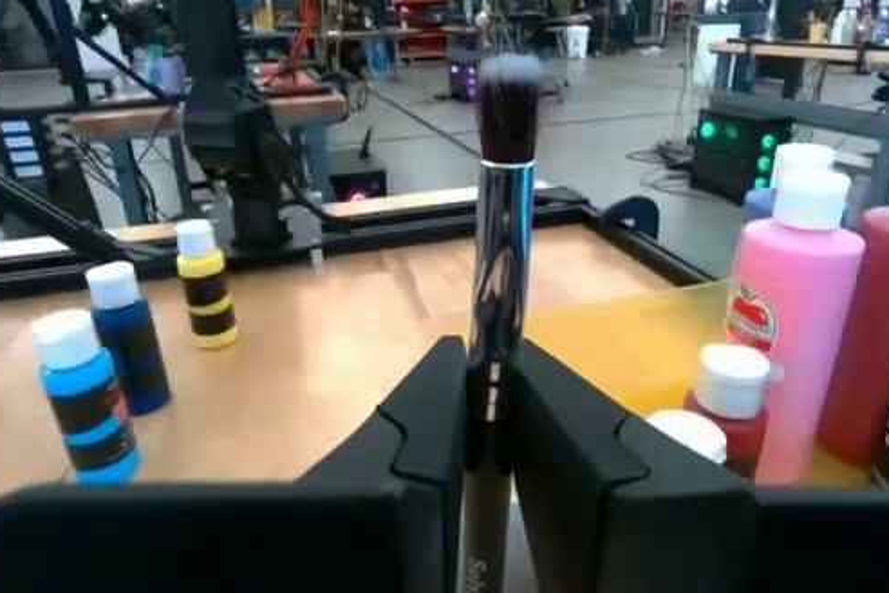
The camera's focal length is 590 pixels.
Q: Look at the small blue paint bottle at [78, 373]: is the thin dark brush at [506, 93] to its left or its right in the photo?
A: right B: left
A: A: right
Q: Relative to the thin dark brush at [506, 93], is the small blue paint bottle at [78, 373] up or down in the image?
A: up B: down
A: B: down
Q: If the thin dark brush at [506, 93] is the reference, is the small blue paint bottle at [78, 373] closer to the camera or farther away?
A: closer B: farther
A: B: farther
